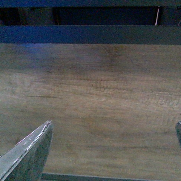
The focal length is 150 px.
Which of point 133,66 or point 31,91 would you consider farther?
point 31,91

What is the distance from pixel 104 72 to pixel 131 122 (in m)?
0.121

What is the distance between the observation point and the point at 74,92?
0.295 metres

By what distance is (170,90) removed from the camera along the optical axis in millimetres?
262

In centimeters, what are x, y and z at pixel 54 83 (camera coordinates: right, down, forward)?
(-6.9, -1.3, 29.3)

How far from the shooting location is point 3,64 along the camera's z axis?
0.958ft

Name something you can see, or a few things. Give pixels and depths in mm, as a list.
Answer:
- wood-grain panel [101, 101]: 295 mm

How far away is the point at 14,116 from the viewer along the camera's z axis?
0.341 m

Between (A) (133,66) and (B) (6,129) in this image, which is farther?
(B) (6,129)

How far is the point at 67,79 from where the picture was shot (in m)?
0.285

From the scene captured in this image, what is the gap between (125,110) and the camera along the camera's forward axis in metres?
0.294

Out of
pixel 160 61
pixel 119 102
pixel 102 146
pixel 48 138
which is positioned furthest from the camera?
pixel 102 146

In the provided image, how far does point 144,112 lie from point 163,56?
0.365 feet

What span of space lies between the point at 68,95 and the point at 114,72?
10.0 cm

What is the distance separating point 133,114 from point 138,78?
7.7 cm

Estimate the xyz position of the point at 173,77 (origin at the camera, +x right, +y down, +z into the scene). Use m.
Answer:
(0.145, -0.023, 0.251)

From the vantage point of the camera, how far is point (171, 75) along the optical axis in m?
0.251

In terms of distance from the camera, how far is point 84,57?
263 mm
